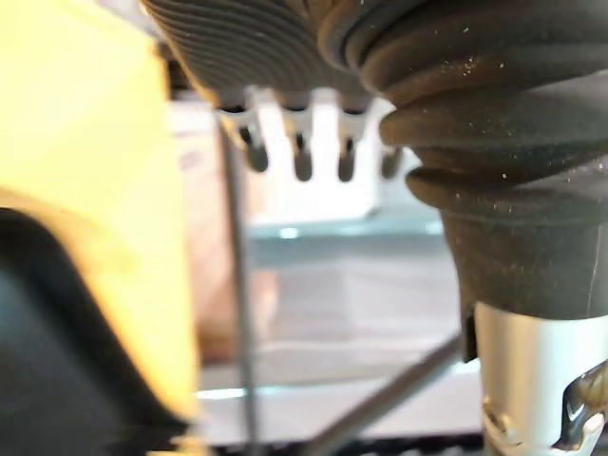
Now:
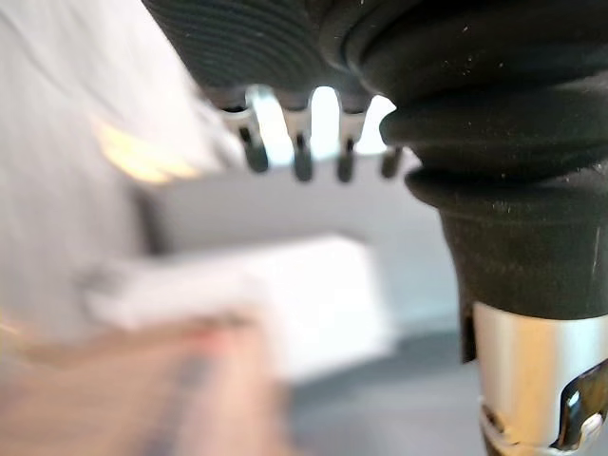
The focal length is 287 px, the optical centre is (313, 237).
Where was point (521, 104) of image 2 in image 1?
on the gripper
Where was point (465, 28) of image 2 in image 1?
on the gripper
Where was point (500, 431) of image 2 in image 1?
on the gripper
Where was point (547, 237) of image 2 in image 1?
on the gripper
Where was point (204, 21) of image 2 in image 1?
on the gripper
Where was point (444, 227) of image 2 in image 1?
on the gripper
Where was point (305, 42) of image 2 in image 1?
on the gripper
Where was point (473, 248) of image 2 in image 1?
on the gripper
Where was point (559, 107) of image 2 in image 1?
on the gripper
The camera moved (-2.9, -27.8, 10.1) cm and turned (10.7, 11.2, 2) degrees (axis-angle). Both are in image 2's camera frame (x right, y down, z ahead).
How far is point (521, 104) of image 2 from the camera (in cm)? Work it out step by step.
Same point in image 1: it moves with the camera, so can't triangulate
Depth by eye ~ 4.4 cm
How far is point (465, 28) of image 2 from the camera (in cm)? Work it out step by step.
Same point in image 1: it moves with the camera, so can't triangulate
Depth by eye ~ 4.4 cm
